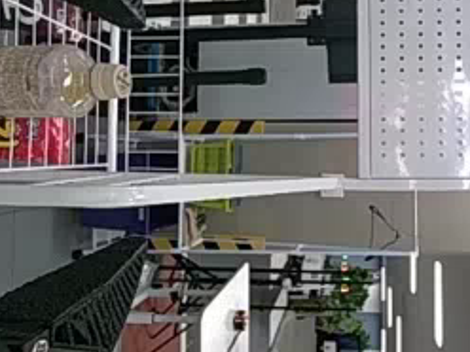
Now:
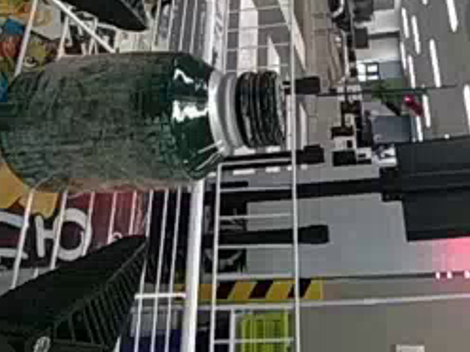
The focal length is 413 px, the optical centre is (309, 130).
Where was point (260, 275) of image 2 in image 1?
[212, 117]
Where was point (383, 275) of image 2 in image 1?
[317, 119]
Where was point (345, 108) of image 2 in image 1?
out of view
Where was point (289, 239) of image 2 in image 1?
[231, 79]
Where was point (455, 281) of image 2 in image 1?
hidden
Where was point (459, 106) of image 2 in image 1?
out of view
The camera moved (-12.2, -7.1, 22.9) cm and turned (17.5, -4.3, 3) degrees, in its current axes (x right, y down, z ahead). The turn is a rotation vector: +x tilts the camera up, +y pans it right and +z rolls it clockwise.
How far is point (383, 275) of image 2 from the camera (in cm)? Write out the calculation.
Match in image 1: (317, 119)
Lens distortion: small
Without the rotation = (317, 119) rotated by (-17.5, 4.3, -3) degrees = (352, 247)
Shift in x = 352 - 383 = -31 px
Pixels from centre = 352 - 309 = 43 px
Depth = (focal length × move right - pixels from centre × move ahead) / shift = (413 × (-12.2) - 43 × 22.9) / (-31) = (-5038.6 - 984.7) / (-31) = -6023.3 / (-31) = 194.3 cm
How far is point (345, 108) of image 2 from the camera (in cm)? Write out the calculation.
Match in image 1: out of view, so can't triangulate
Estimated depth ≈ 819.4 cm
